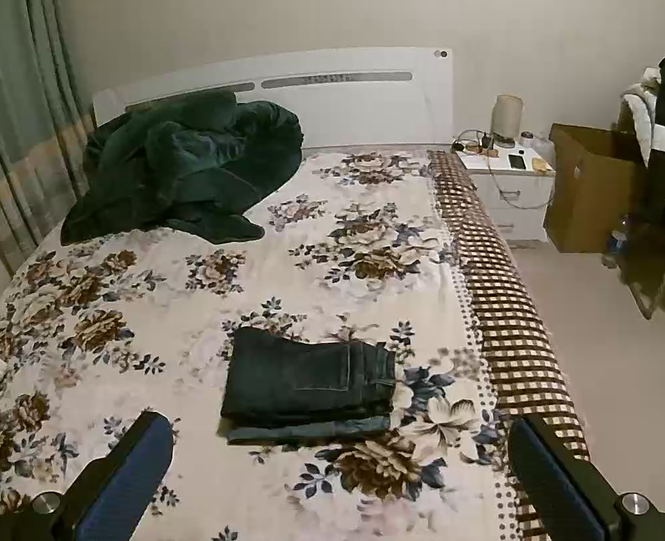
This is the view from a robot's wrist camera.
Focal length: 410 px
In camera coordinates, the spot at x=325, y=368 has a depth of 729 mm.
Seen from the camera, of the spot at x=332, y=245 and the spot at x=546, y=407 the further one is the spot at x=332, y=245.
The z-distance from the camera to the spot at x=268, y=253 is 1169 mm.
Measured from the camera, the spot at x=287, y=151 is 1656 mm away.
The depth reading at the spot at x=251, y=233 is 1250 mm.
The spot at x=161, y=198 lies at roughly 1247 mm from the camera.
